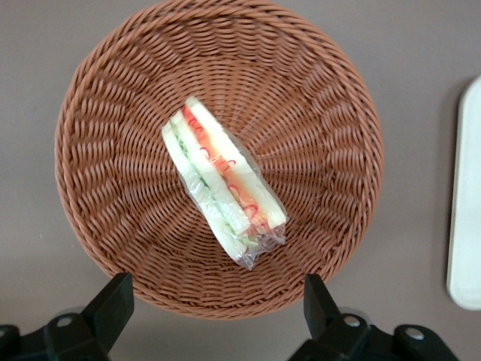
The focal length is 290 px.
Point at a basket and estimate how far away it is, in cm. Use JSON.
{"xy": [113, 98], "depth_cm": 27.1}
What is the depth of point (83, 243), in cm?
27.6
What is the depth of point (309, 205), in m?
0.309
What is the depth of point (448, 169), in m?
0.318
